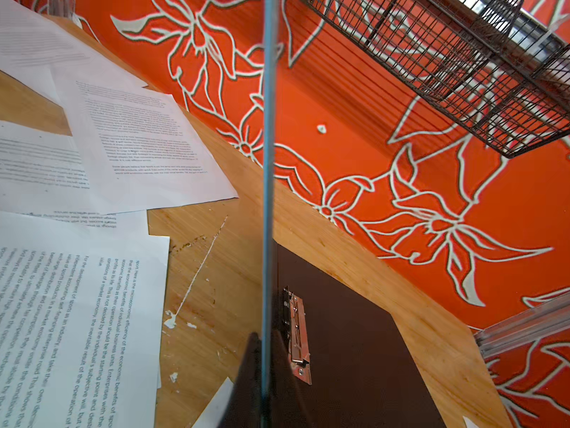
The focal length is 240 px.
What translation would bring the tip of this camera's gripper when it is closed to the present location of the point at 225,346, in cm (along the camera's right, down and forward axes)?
(-5.2, 7.8, 14.7)

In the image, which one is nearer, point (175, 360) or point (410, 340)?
point (175, 360)

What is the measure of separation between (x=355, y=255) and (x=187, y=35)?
0.547 metres

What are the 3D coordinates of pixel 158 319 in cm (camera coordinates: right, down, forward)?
(-12.1, 9.4, 22.1)

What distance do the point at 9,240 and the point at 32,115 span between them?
189mm

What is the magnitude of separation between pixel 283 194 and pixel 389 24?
0.319m

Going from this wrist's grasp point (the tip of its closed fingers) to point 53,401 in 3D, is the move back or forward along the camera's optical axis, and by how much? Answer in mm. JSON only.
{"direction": "forward", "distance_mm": 57}

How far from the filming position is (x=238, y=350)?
0.248 meters

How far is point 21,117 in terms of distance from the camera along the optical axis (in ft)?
0.876

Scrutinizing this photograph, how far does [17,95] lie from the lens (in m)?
0.283

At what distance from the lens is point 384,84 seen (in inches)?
17.16

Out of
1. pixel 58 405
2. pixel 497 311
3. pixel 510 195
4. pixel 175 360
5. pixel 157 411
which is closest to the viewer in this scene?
pixel 58 405

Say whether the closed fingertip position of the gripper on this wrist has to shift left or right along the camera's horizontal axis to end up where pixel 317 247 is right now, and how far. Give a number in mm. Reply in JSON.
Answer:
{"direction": "right", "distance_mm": 68}

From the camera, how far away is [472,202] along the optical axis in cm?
49.1

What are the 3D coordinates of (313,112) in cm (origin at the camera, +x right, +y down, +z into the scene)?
(5.4, -19.2, 48.3)

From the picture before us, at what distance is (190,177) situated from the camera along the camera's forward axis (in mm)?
374

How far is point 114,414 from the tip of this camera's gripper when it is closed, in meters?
0.160

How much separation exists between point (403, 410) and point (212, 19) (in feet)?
2.135

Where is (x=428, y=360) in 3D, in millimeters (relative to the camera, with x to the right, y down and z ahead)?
(230, 223, 419)

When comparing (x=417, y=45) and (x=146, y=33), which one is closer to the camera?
(x=417, y=45)

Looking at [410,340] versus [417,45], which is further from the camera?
[410,340]

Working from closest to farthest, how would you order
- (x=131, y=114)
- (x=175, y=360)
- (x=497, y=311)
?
(x=175, y=360) < (x=131, y=114) < (x=497, y=311)

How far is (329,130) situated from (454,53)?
21.2 centimetres

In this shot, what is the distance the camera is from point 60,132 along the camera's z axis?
0.286 meters

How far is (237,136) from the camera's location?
540 mm

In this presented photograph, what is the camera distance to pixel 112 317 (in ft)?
0.658

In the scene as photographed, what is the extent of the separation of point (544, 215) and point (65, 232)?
2.380 ft
